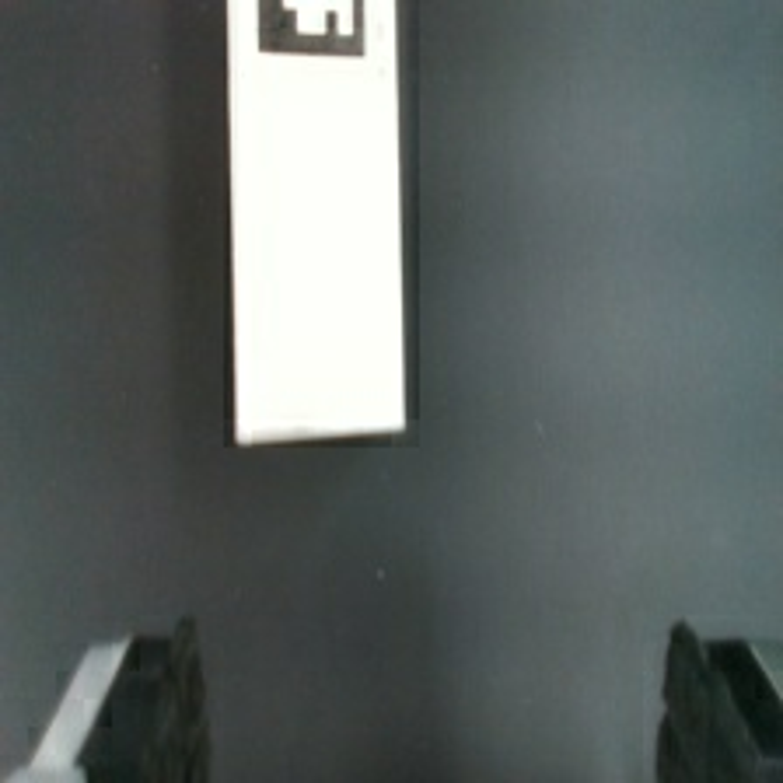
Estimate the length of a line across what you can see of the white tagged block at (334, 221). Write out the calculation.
Actual span ≈ 3.0 cm
Edge pixels: (233, 223), (401, 221)
Span in pixels = √((401 − 233)² + (223 − 221)²) = 168 px
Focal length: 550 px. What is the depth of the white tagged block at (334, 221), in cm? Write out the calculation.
Distance from the camera = focal length × actual span ÷ span in pixels = 550 × 3.0 ÷ 168 = 9.8 cm
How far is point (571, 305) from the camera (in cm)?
13.9
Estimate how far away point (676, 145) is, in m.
0.14
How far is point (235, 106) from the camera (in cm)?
9.9
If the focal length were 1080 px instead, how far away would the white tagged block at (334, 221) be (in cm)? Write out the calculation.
Distance from the camera = focal length × actual span ÷ span in pixels = 1080 × 3.0 ÷ 168 = 19.3 cm
